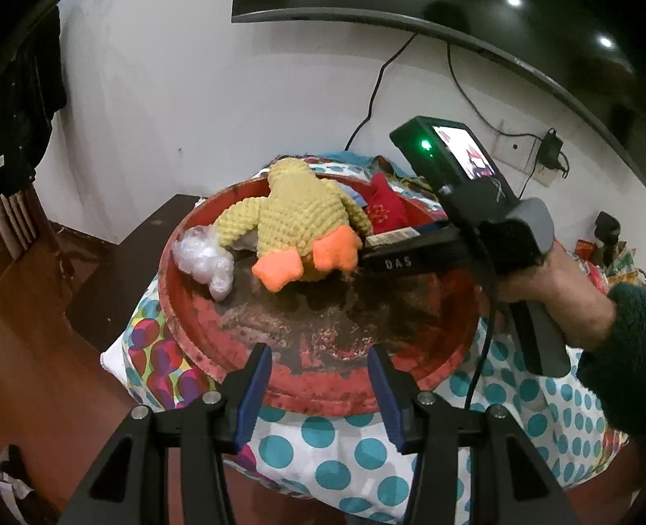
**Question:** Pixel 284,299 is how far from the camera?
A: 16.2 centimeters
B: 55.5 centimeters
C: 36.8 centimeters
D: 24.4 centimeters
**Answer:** D

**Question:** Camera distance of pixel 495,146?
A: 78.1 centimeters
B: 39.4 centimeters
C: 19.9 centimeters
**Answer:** B

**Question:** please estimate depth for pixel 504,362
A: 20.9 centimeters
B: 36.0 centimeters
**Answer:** A

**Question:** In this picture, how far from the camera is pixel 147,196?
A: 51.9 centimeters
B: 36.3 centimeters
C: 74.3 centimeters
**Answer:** C

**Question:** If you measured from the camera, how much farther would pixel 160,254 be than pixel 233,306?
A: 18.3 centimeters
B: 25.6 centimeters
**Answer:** B

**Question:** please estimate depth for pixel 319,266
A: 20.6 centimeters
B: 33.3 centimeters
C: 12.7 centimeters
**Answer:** A

